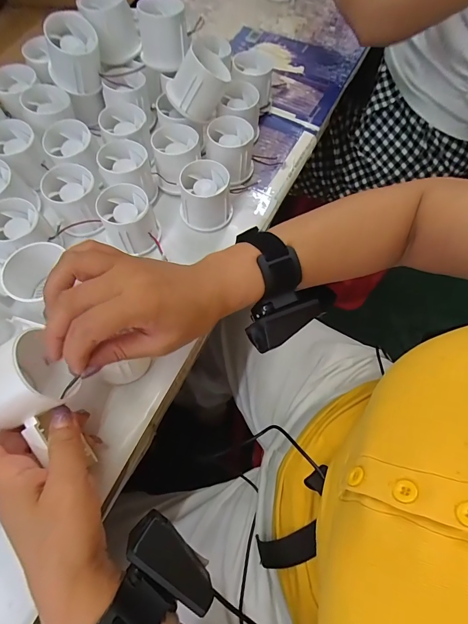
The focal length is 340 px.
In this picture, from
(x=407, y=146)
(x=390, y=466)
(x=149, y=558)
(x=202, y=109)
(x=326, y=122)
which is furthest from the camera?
(x=407, y=146)

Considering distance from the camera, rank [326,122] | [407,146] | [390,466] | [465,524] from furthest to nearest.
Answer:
[407,146] → [326,122] → [390,466] → [465,524]

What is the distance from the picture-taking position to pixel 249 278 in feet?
0.882

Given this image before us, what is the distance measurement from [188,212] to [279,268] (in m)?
0.140

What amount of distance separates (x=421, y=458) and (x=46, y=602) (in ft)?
0.765

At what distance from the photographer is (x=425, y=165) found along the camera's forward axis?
25.15 inches

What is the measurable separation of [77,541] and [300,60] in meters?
0.624

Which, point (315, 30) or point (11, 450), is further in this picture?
point (315, 30)

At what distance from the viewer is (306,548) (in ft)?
0.980

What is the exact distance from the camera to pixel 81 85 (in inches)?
14.93

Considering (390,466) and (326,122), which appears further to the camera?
(326,122)

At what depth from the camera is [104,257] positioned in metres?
0.234

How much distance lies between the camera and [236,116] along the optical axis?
0.383m

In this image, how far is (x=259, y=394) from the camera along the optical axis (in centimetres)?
50.6

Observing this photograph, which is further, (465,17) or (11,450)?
(465,17)

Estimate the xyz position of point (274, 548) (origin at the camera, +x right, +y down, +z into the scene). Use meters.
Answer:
(0.038, 0.224, 0.313)

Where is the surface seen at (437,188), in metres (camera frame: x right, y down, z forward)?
(0.174, -0.105, 0.293)

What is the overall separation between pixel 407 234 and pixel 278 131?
23.7 cm

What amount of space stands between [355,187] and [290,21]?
300 mm

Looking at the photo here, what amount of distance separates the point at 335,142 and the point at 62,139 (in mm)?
506

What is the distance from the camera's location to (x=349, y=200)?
12.04 inches

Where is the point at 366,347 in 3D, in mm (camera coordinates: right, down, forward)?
(194, 52, 499)

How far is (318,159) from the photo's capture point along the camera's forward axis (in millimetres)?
700
